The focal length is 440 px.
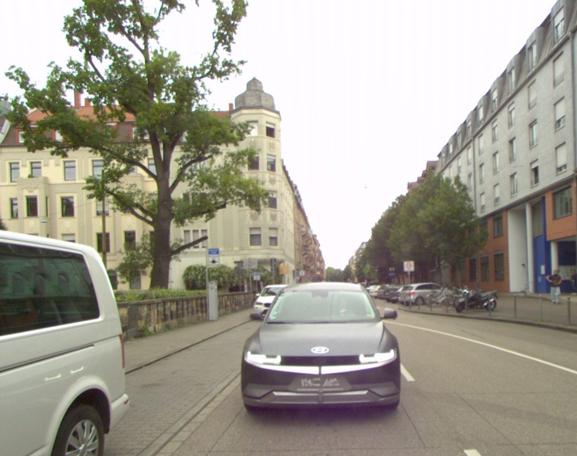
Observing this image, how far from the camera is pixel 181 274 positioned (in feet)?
145

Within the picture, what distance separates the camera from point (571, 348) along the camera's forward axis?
9867 millimetres

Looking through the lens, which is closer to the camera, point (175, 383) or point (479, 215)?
point (175, 383)

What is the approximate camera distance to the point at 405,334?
13.7 meters

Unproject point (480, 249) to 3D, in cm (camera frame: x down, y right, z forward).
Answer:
(180, 1604, 3490)

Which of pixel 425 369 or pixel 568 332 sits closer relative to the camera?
pixel 425 369

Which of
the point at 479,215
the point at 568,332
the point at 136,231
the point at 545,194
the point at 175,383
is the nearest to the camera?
the point at 175,383

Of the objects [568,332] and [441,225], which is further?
[441,225]

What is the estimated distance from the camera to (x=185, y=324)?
17.1 metres

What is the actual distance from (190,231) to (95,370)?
4204cm

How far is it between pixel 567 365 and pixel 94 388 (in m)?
8.58

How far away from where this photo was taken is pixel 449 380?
7.02m

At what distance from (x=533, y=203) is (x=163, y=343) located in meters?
29.2

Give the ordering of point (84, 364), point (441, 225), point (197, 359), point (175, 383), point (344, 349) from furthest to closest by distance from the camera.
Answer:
point (441, 225) > point (197, 359) > point (175, 383) > point (344, 349) > point (84, 364)

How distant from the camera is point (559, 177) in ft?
87.1

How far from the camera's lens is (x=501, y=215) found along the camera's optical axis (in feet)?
118

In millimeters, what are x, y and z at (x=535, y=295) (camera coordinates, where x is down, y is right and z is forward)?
(4547, 16763, 27691)

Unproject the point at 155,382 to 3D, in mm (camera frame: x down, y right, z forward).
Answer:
(2782, -2333, 7859)

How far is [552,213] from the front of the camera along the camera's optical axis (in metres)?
27.2

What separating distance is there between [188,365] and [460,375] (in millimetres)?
5657

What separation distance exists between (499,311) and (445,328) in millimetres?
6514

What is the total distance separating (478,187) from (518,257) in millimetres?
10256

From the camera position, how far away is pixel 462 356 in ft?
30.8
